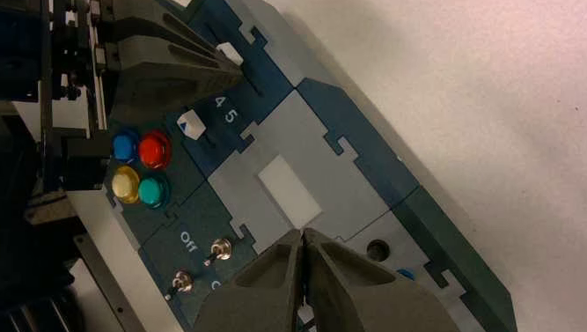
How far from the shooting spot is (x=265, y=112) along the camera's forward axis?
10.15 inches

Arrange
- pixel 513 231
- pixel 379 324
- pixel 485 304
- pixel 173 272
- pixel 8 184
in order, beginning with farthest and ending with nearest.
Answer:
pixel 8 184 > pixel 173 272 > pixel 513 231 > pixel 485 304 > pixel 379 324

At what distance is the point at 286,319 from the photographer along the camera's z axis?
0.239ft

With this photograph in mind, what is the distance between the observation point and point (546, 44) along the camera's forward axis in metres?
0.26

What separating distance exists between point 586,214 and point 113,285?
24.87 inches

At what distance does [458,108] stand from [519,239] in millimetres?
104

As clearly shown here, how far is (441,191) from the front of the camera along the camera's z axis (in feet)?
0.96

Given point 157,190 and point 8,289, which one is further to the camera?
point 8,289

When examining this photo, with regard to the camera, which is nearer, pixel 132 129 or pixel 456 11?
pixel 456 11

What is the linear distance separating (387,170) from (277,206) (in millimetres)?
78

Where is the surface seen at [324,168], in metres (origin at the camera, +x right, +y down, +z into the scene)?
(0.020, 0.002, 0.242)

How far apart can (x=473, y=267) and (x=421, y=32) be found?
0.18 metres

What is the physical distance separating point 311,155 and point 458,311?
126mm

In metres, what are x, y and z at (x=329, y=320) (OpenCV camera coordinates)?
(0.010, 0.045, 0.109)

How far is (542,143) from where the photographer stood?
261 mm

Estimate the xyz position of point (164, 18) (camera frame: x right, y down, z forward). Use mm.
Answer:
(-75, -86, 217)

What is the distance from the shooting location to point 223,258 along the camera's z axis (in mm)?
283

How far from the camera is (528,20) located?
0.852 ft

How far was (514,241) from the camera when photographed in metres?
0.27

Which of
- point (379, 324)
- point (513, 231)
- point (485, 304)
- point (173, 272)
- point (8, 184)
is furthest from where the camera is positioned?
point (8, 184)

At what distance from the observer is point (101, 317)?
603 millimetres

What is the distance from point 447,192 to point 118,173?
270 millimetres

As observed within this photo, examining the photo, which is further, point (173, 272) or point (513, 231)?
point (173, 272)
